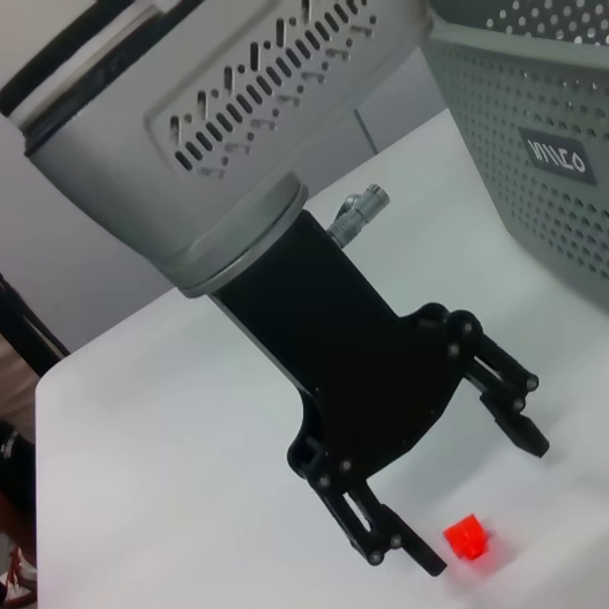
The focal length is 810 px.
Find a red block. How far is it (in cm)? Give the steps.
Position in the image: (466, 538)
Opposite edges: (458, 523), (478, 556)
Size in the image = sqrt((478 - 458)^2 + (556 - 523)^2) = 39 px
Physical size: about 1.6 cm
Depth = focal length * physical size / size in the image = 810 * 1.6 / 39 = 33.2 cm
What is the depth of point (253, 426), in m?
0.502
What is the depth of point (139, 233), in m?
0.222
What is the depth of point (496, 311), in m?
0.474
